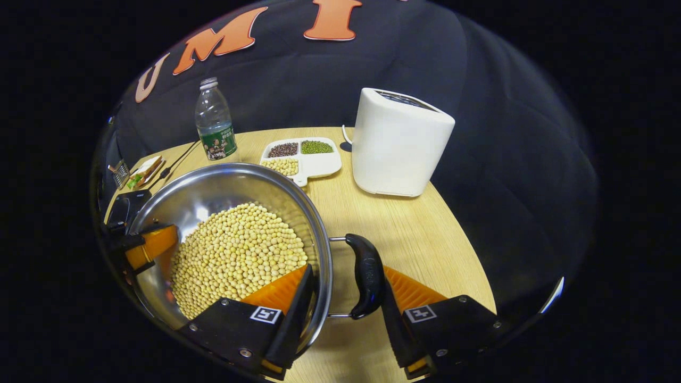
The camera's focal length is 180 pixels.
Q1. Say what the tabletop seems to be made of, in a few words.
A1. Light-coloured wood

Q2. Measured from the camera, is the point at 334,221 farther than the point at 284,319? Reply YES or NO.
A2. YES.

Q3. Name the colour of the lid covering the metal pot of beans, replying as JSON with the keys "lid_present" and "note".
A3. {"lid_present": false, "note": "The metal pot has no lid on it; it is open and the beans are visible."}

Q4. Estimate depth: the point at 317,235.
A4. Approximately 0.130 m.

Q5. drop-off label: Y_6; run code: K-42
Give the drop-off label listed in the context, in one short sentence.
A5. The drop-off label is Y_6.

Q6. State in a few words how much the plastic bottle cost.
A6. Can't tell from the photo

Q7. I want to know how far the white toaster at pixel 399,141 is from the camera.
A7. Approximately 0.199 m.

